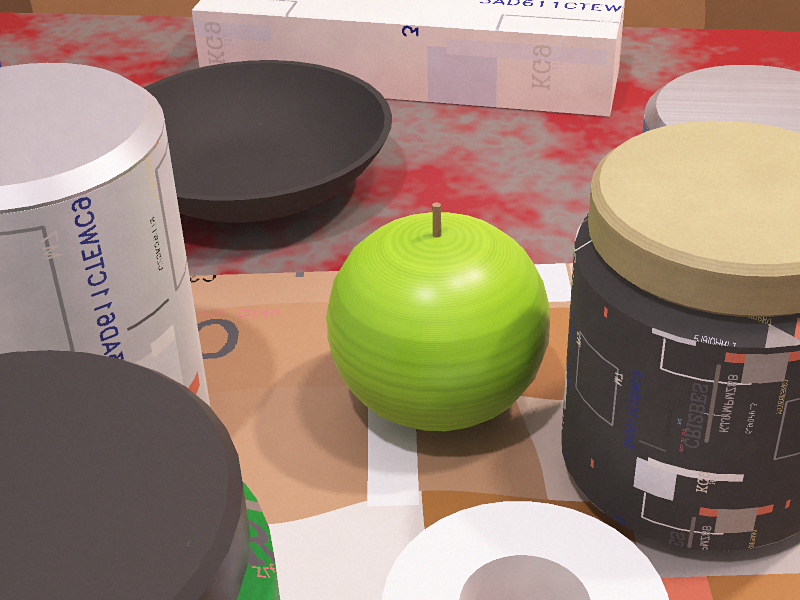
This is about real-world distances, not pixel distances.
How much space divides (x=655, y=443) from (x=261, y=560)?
5.52 inches

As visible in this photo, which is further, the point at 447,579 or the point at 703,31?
the point at 703,31

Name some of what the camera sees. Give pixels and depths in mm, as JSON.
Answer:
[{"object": "box", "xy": [435, 47], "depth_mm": 530}]

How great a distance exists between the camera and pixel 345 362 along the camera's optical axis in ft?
1.15

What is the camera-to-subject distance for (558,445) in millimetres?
366

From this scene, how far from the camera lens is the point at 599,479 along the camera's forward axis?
0.33 metres

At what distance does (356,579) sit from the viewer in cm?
32.7

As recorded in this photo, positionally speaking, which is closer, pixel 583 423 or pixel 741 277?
pixel 741 277

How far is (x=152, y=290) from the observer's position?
1.039 ft

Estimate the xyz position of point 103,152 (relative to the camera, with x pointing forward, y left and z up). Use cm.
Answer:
(29.3, 7.1, 3.5)

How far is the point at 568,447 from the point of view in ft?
1.13

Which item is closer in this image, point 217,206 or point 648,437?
point 648,437

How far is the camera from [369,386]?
34.7 cm

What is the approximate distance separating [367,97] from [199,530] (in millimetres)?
339

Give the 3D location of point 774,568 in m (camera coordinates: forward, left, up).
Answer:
(0.326, -0.100, -0.072)

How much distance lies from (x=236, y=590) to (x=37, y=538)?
1.20 inches

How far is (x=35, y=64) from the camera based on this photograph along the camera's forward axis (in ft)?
1.10

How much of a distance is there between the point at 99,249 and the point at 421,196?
0.20m
